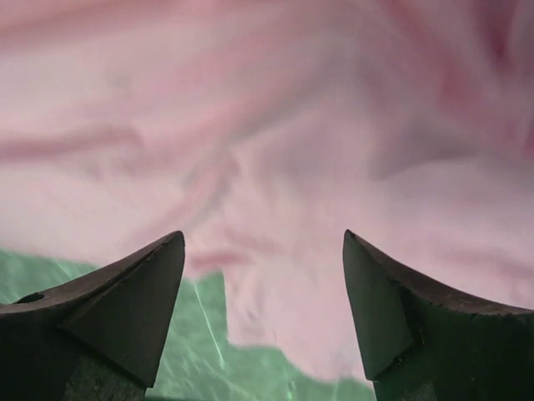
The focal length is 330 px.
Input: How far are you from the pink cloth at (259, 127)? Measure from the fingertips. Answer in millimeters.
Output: 59 mm in a straight line.
